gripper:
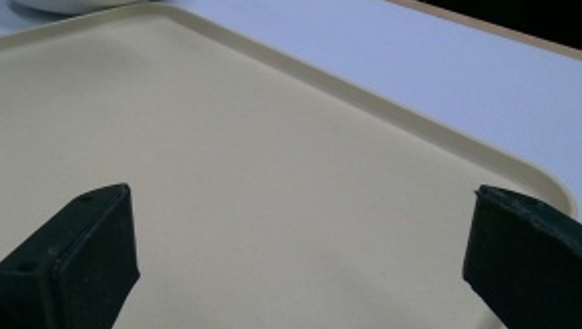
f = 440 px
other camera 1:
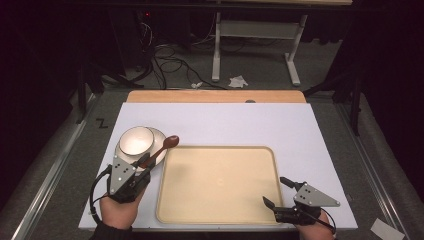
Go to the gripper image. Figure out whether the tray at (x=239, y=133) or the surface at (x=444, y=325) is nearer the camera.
the surface at (x=444, y=325)
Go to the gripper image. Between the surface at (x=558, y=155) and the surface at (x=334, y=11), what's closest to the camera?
the surface at (x=558, y=155)
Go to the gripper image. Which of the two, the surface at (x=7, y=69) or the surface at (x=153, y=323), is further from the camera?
the surface at (x=7, y=69)
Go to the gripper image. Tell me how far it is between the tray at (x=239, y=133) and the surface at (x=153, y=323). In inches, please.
about 5.6 inches
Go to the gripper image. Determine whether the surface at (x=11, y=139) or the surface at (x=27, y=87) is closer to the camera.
the surface at (x=11, y=139)
